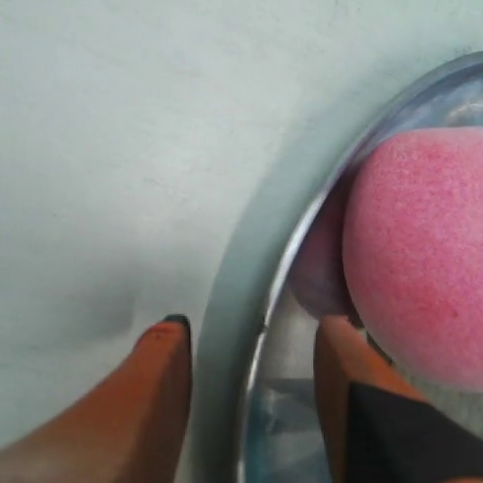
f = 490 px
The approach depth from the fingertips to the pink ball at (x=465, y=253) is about 0.6 inches.
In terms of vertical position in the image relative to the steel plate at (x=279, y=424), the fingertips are further up.
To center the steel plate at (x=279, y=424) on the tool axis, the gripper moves 0.2 inches right and 1.4 inches down.
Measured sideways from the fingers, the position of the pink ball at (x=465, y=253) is 2.1 inches right.
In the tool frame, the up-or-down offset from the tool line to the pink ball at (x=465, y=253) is 0.8 inches up.
